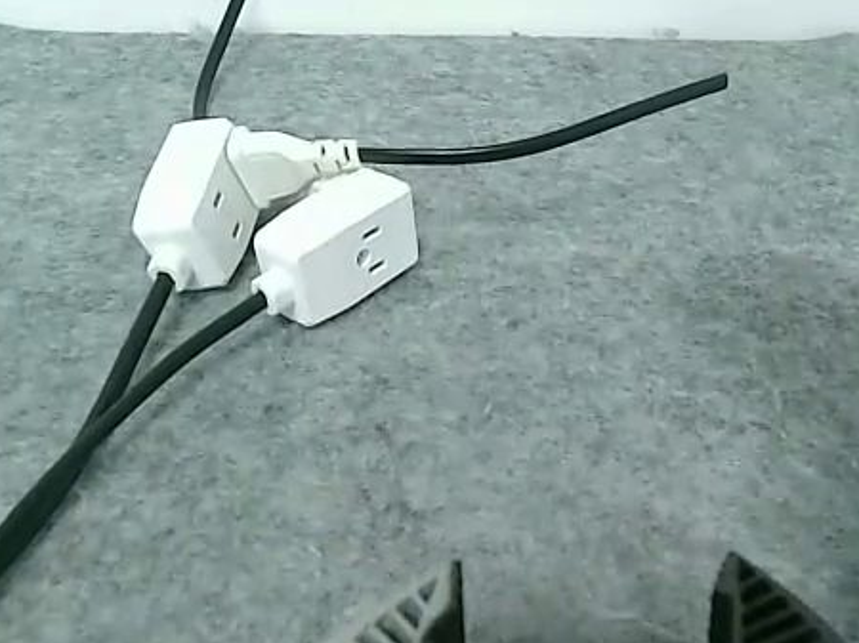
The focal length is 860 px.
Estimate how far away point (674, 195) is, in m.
0.33
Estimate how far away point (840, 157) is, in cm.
36.5
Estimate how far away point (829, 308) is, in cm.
29.7
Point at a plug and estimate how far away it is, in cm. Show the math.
Pixel: (338, 245)
Endpoints: (304, 199), (370, 295)
Span in the image = √((370 - 304)² + (295 - 199)²) = 116 px
Physical span ≈ 3.4 cm
Distance from the camera = focal length × physical span / span in the image = 860 × 3.4 / 116 = 25.2 cm
